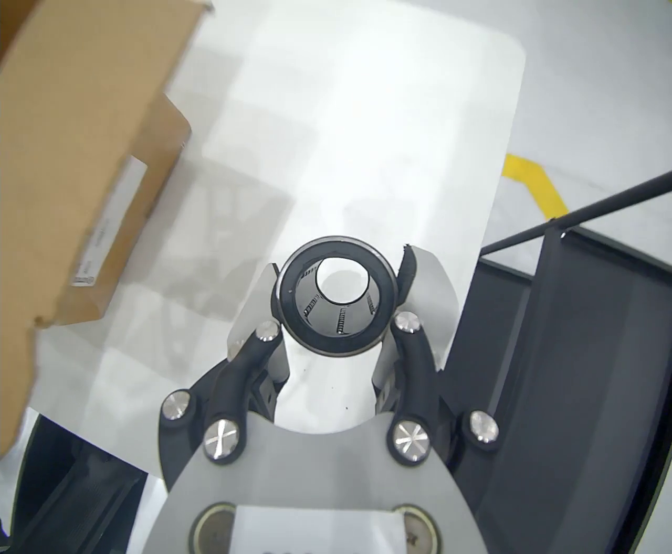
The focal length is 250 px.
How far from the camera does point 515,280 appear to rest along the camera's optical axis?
30.06 inches

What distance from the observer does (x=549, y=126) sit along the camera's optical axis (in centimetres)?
89.3

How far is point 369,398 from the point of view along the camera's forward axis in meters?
0.24

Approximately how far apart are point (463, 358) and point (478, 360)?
46mm

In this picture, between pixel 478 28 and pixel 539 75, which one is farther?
pixel 539 75

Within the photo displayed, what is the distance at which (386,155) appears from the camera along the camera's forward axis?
257 mm

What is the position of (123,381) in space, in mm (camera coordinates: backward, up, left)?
(-256, -119, 215)

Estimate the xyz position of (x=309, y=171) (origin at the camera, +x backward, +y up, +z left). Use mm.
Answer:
(-260, 102, 18)

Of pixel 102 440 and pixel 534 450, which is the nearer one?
pixel 102 440

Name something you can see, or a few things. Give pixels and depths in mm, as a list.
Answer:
- table (367, 131): 261 mm
- black bearing sleeve (326, 342): 107 mm

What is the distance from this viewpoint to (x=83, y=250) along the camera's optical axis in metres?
0.10

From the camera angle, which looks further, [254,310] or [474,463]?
[254,310]

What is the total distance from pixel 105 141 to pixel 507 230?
41.39 inches

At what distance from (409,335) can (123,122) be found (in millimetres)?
133

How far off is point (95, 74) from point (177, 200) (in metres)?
0.18

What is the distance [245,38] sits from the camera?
0.28m

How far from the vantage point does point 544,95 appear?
909mm

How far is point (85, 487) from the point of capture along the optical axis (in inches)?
20.59
